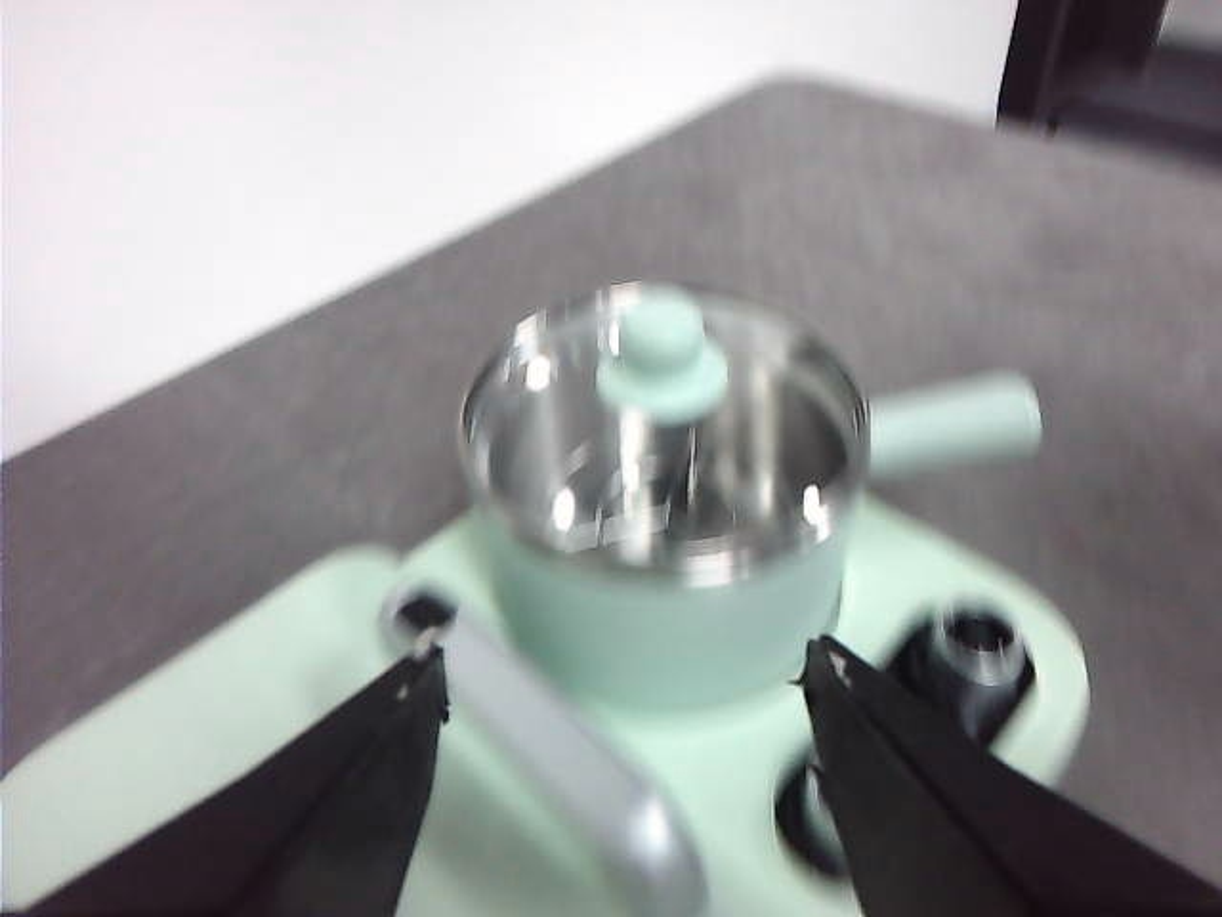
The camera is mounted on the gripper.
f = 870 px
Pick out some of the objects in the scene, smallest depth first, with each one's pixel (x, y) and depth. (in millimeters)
1. mint green toy stove: [653, 810], 239 mm
2. toy saucepan: [505, 394], 356 mm

